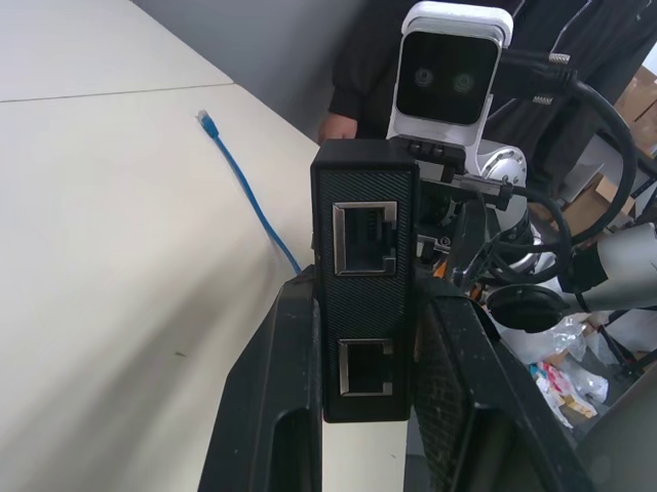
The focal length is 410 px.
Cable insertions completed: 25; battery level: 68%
Say how much deeper the person at <359, 62> sits than pixel <190, 251>. (Unit: millimeters) Answer in JSON. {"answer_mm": 509}
Which sits in front relative to the camera, pixel <427, 316> or pixel <619, 67>? Answer in JSON. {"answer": "pixel <427, 316>"}
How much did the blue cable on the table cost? I can't tell its price from the photo.
Work out how far the box at <363, 277> is from pixel <500, 162>. (Unit: millimeters) Answer in JSON. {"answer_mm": 238}
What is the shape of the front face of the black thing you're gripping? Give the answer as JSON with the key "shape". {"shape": "rectangle"}
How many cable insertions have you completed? 25 cable insertions
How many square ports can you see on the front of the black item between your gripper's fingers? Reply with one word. Two
